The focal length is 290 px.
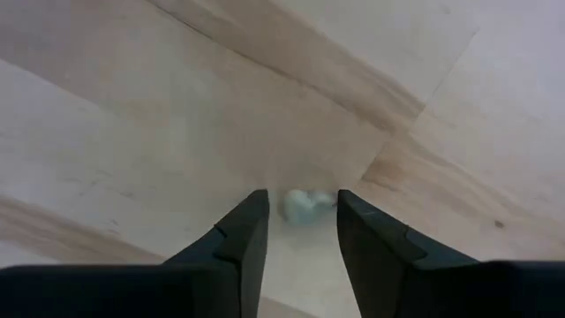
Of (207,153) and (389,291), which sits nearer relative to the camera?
(389,291)

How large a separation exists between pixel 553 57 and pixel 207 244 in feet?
0.431

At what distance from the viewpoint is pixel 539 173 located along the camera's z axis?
11.5 centimetres

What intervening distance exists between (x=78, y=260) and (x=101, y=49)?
0.078m

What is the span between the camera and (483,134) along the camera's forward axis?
0.353 ft

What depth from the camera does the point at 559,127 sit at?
0.360 feet

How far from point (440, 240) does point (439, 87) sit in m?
0.064

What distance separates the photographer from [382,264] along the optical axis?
7.0 centimetres

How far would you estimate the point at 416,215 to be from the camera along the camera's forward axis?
0.116 m

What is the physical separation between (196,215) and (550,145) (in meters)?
0.140

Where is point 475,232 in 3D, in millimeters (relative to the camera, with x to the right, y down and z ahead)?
(83, 32, 121)

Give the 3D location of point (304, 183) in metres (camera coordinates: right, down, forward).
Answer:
(0.009, 0.010, 0.107)

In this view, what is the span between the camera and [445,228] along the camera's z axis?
119mm

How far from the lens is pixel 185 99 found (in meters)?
0.094

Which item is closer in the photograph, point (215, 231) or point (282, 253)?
point (215, 231)

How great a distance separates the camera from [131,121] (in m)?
0.094

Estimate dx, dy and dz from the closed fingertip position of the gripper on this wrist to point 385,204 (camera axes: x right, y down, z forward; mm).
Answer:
(31, 0, 4)

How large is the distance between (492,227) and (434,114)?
6.0 centimetres

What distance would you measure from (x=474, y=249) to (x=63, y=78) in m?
0.169

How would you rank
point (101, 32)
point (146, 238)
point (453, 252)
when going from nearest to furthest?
point (453, 252), point (101, 32), point (146, 238)

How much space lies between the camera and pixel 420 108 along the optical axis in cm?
10.2

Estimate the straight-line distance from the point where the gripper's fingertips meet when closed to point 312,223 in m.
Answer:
0.008

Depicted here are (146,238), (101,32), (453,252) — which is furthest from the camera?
(146,238)

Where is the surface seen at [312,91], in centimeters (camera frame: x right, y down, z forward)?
(1.1, -2.2, 9.7)

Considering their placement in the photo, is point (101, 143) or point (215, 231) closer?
point (215, 231)

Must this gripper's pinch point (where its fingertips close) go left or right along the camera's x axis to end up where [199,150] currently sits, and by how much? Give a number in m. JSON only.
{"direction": "left", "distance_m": 0.039}

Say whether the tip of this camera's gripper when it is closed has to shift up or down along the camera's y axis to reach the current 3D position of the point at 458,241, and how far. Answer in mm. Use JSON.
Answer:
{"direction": "down", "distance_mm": 18}
